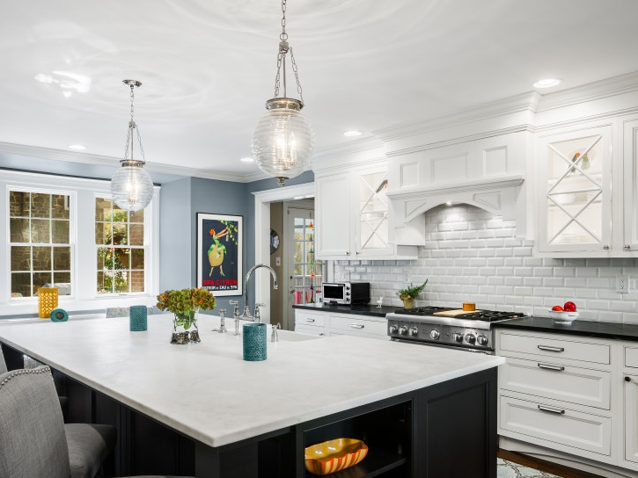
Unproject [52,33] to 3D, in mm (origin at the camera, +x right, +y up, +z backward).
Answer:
(-1415, 1088, -2638)

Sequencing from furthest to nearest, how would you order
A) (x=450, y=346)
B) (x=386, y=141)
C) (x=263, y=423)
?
1. (x=386, y=141)
2. (x=450, y=346)
3. (x=263, y=423)

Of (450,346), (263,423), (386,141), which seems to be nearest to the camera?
(263,423)

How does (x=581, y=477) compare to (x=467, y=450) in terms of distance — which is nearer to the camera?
(x=467, y=450)

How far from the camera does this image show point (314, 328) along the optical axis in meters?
5.16

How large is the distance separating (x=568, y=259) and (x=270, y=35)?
2.77 metres

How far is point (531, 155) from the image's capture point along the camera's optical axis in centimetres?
384

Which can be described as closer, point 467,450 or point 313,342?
point 467,450

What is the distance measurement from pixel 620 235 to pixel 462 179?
1186mm

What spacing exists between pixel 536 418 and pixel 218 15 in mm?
3212

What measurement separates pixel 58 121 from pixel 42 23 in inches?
75.8

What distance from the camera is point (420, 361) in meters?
2.18

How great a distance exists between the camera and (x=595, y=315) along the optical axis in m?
3.78

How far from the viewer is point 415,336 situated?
4.11 meters

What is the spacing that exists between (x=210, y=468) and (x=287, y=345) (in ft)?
4.24

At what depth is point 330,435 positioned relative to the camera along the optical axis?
1.86 m

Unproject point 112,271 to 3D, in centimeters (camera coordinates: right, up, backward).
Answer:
(-286, -45, -683)

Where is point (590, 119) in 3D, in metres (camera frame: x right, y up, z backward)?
(1.87, 0.82, -3.60)

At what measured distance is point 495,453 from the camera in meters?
2.31

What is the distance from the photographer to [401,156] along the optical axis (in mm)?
4583

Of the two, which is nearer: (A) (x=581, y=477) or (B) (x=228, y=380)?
(B) (x=228, y=380)

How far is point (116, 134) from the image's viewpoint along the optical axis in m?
4.75

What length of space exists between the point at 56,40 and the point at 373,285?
12.1 feet
